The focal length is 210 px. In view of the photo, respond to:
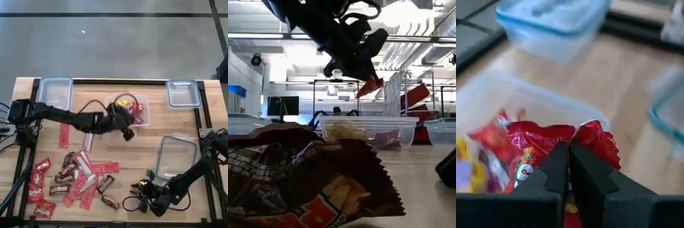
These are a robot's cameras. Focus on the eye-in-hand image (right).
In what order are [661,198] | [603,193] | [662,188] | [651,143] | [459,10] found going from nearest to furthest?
[661,198] → [603,193] → [662,188] → [651,143] → [459,10]

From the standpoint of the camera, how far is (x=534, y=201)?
0.111 feet

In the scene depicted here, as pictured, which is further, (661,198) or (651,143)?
(651,143)

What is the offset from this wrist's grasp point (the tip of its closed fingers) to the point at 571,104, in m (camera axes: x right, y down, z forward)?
(0.003, -0.034, 0.211)

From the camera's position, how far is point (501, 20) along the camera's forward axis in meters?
0.349

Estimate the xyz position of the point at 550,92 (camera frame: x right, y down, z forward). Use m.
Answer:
(-0.033, -0.035, 0.336)

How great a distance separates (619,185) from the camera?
6.4cm

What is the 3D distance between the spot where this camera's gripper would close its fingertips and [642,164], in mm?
184

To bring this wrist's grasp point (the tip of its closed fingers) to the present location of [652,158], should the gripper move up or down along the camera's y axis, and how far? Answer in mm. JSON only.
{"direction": "down", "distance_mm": 36}

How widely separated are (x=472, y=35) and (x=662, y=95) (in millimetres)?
1948

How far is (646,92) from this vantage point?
1.132 ft

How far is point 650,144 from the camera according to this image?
284mm

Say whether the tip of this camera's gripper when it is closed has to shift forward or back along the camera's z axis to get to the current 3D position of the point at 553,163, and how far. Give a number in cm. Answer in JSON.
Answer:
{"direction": "back", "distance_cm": 3.2}

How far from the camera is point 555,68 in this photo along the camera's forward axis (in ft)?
1.226

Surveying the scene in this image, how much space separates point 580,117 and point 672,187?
14.4 cm

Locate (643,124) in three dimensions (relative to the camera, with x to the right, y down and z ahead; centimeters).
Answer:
(10.4, 1.5, 30.4)

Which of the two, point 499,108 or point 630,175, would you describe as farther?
point 499,108

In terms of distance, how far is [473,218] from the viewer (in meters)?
0.034

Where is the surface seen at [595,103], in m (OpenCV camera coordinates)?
(0.039, -0.017, 0.326)

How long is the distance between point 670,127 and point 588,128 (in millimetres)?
223

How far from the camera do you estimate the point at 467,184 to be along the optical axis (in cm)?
18.3

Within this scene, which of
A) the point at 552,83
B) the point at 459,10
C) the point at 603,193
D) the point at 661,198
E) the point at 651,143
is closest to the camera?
the point at 661,198

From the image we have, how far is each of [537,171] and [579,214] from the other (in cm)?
3.0

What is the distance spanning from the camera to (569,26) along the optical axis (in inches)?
12.89

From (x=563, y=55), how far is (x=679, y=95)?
7.82 inches

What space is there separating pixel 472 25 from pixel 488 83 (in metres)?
1.947
